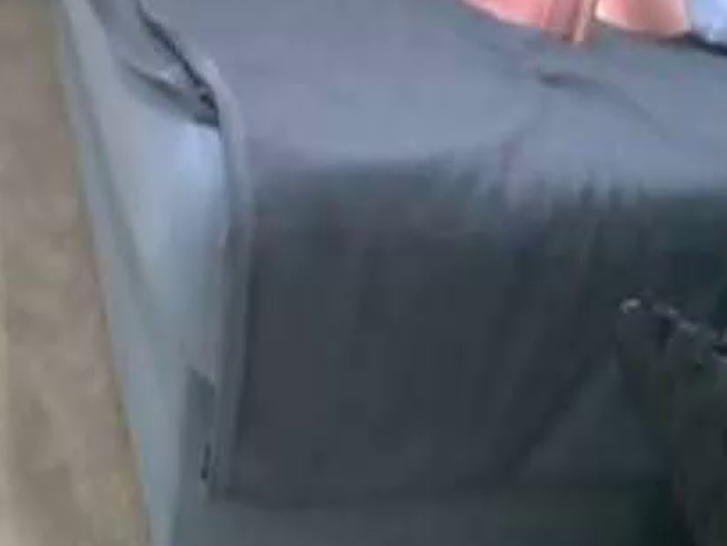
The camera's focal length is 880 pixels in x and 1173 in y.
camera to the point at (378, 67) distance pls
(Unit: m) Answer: 0.698 meters
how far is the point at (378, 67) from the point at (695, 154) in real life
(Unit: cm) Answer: 23.3 centimeters
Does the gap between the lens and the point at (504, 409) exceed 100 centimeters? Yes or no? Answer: no
